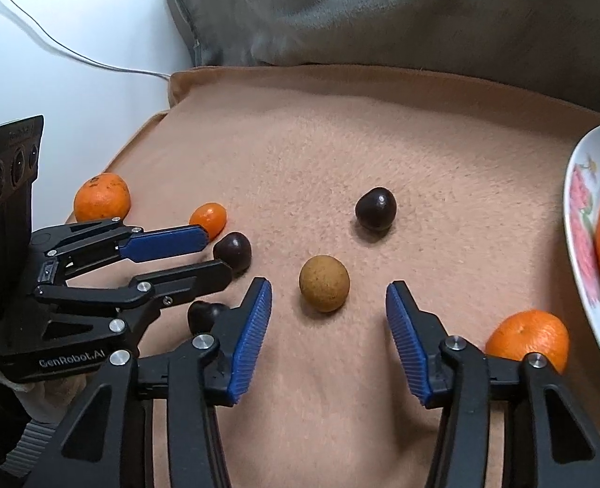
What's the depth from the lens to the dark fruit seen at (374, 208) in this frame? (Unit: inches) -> 5.8
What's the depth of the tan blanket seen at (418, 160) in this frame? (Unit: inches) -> 6.6
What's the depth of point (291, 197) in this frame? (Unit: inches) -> 7.7
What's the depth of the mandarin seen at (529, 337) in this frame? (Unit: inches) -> 3.1
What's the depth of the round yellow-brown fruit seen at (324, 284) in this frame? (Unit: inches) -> 5.3
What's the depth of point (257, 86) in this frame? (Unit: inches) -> 11.6
